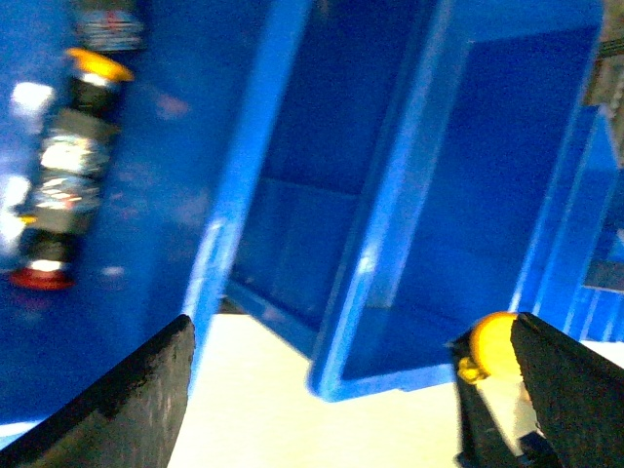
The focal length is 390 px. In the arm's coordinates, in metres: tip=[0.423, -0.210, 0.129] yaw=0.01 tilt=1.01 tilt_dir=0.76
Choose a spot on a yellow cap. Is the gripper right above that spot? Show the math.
Yellow cap: at (90, 62)
Where the gripper would land: (39, 287)
Offset right in the picture ≈ 0.003 m
Offset up in the picture ≈ 0.143 m
Picture right, in the arm's axes = (cos(yaw), sin(yaw)) = (cos(0.01), sin(0.01)) = (1.000, 0.010)
Picture up, in the arm's axes = (-sin(yaw), cos(yaw)) = (-0.010, 1.000)
Move = offset right * picture right + offset up * picture up = 0.003 * (1.000, 0.010) + 0.143 * (-0.010, 1.000) = (0.002, 0.143) m
New position = tip + move = (0.423, -0.210) + (0.002, 0.143) = (0.425, -0.067) m
Distance to move = sqrt(0.002^2 + 0.143^2) = 0.143 m
Lined up (within 0.02 m)? 0.143 >= 0.02, so no
